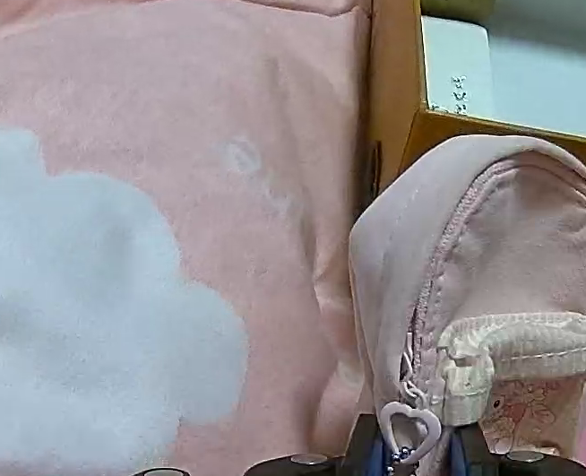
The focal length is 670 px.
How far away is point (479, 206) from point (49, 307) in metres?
0.104

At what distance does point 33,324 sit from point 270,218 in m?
0.090

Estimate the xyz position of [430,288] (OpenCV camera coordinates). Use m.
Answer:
(0.026, 0.010, 0.125)

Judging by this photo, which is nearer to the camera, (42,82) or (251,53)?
(42,82)

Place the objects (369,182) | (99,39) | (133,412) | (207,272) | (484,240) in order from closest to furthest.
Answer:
(484,240), (133,412), (207,272), (99,39), (369,182)

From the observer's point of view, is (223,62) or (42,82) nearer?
(42,82)

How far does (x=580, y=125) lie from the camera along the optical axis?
350 millimetres

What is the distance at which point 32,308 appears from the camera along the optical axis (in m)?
0.155

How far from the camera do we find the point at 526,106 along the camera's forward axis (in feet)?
1.157

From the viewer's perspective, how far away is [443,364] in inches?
5.02

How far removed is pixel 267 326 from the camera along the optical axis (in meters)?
0.198

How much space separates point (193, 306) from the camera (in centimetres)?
18.3

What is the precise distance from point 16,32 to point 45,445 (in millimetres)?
184

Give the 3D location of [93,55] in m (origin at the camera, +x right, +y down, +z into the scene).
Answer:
(-0.074, -0.066, 0.229)

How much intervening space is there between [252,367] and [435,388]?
0.073m

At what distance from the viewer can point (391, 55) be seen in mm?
262

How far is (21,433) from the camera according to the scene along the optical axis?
13.6cm

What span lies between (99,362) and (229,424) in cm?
4.0

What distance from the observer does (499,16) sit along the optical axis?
392 mm

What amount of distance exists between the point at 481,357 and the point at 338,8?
0.898 ft

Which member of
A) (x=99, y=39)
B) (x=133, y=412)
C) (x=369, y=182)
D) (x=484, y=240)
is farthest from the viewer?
(x=369, y=182)

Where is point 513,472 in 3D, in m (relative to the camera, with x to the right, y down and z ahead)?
(0.034, 0.038, 0.098)

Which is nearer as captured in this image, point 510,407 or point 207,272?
point 510,407
